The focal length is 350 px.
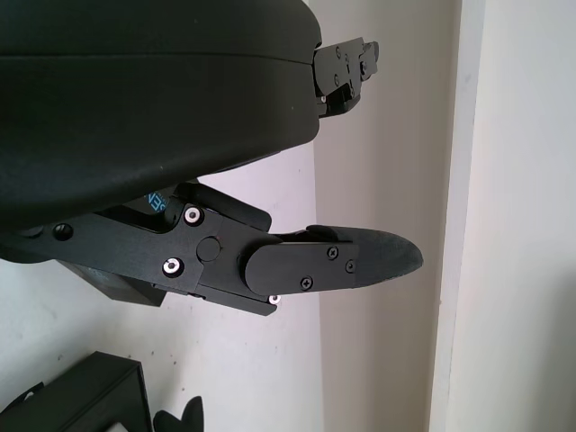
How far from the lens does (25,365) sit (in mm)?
166

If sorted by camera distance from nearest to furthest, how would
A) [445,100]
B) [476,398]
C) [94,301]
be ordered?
[94,301], [445,100], [476,398]

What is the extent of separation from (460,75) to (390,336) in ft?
1.196

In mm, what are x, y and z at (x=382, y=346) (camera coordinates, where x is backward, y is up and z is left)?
(-532, -201, -144)

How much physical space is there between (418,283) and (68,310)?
1.387ft

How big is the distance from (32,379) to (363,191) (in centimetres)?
39.0

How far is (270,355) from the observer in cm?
39.4

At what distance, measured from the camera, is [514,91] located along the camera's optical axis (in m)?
0.404

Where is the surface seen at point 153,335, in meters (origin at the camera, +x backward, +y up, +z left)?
(-0.237, -0.082, 0.091)

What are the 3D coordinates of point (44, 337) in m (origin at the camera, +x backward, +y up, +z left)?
(-0.173, -0.061, 0.120)

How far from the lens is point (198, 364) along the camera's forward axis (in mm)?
281

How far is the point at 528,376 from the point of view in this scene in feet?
1.706

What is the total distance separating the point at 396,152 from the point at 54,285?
0.383 m

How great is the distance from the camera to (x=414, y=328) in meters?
0.506

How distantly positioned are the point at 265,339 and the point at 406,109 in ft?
1.025

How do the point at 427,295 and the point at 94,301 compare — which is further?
the point at 427,295

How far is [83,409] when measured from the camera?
0.158m

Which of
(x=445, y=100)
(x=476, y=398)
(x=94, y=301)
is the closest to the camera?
(x=94, y=301)

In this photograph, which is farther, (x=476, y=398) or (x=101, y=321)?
(x=476, y=398)

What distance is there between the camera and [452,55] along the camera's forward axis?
1.239ft

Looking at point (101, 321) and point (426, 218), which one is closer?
point (101, 321)

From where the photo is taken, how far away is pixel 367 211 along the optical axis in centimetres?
47.6

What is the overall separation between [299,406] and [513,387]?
33.2 cm
